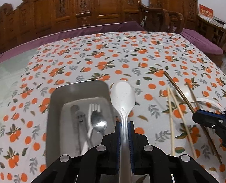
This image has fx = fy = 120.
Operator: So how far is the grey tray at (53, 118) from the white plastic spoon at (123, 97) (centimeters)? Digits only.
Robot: 15.6
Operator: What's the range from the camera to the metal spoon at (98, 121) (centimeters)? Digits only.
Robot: 22.1
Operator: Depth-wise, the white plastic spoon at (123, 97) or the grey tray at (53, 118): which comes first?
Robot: white plastic spoon
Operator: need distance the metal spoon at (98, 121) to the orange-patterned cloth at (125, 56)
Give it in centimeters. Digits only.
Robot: 26.9
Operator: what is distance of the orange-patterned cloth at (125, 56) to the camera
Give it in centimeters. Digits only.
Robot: 40.9
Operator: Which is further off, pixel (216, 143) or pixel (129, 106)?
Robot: pixel (216, 143)
